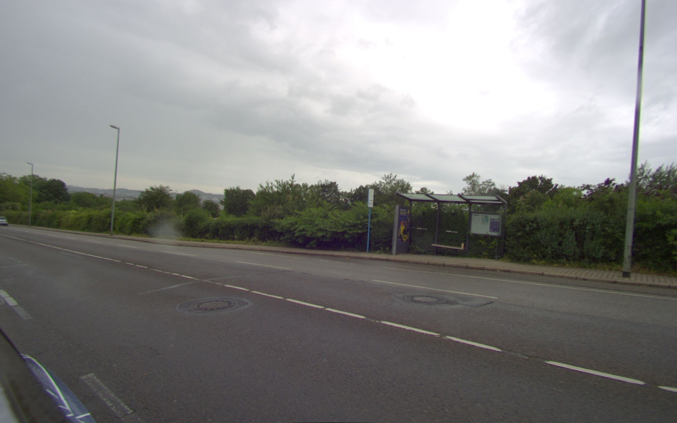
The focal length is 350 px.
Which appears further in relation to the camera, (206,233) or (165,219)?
(165,219)

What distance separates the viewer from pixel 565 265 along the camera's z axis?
42.0ft

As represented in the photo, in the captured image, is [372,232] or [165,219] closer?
[372,232]

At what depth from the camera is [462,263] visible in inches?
541

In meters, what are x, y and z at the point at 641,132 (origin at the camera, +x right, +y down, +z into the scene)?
(9.71, -2.38, 11.07)

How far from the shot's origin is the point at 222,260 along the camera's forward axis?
11055 millimetres

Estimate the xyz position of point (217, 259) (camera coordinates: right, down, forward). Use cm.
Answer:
(-378, 155, 1145)

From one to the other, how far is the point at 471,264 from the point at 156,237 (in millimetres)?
21881

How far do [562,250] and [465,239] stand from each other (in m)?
3.84

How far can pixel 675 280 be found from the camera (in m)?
10.2

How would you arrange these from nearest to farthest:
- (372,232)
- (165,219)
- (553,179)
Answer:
(372,232), (165,219), (553,179)

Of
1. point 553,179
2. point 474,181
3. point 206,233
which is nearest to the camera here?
point 206,233

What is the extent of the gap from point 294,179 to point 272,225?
6.30 metres

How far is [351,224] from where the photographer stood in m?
18.6

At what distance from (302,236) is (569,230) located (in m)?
12.4

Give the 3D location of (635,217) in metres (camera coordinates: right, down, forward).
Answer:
(10.72, 0.24, 12.47)

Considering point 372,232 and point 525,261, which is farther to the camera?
point 372,232

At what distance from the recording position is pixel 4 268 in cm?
852

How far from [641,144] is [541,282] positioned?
19.0 feet

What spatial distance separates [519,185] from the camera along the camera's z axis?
223ft

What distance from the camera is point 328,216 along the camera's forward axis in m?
20.0

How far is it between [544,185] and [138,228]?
6749 centimetres

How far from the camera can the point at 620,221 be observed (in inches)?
501
